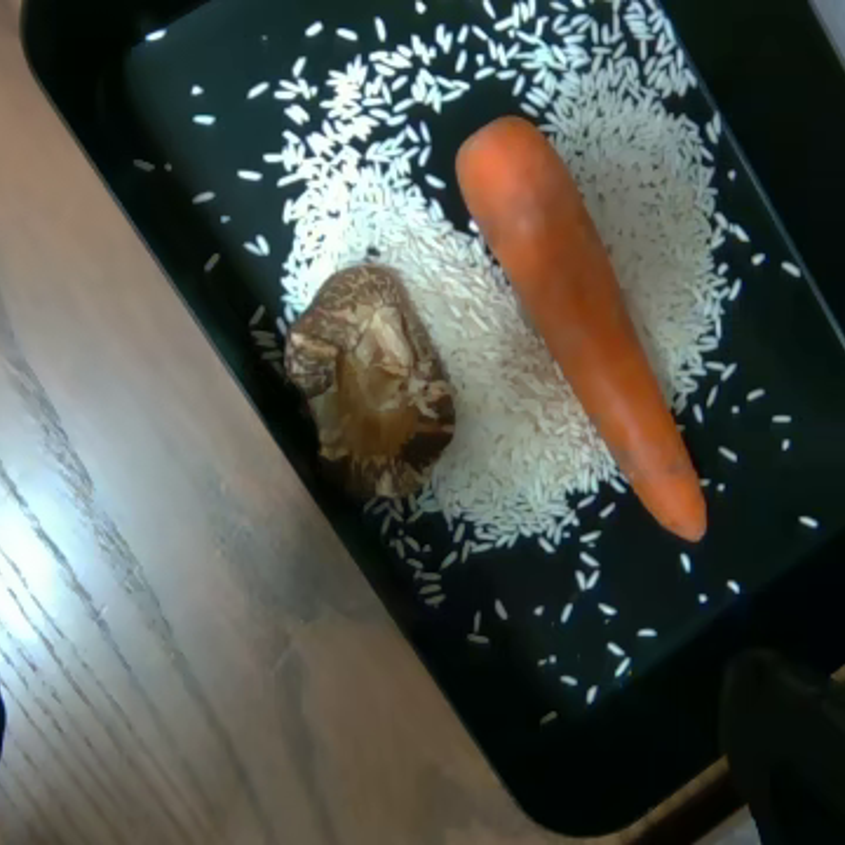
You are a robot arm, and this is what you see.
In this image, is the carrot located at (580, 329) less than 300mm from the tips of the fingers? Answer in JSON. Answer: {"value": true}
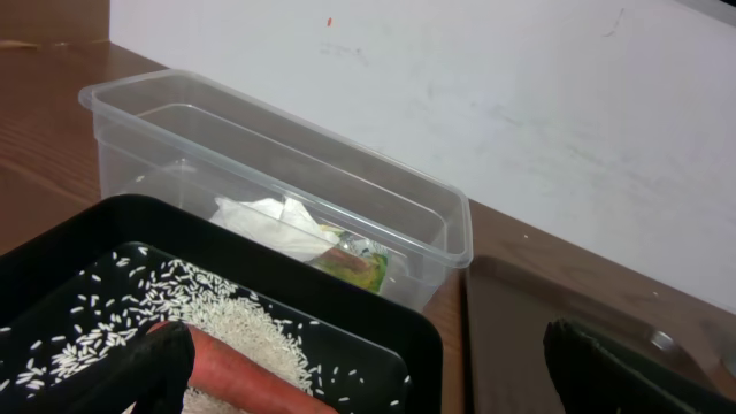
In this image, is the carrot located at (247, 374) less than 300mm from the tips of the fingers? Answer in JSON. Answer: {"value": true}
